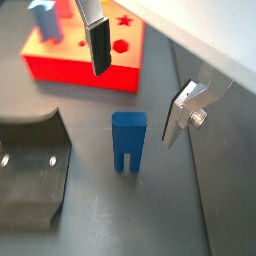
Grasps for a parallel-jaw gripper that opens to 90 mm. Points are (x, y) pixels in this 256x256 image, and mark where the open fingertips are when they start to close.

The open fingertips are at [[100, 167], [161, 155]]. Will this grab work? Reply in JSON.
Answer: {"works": false, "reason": "slips"}

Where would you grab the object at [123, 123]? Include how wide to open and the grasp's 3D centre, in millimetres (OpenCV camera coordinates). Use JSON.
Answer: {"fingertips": [[99, 141], [155, 131]], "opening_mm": 72, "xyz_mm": [4, 8, 199]}

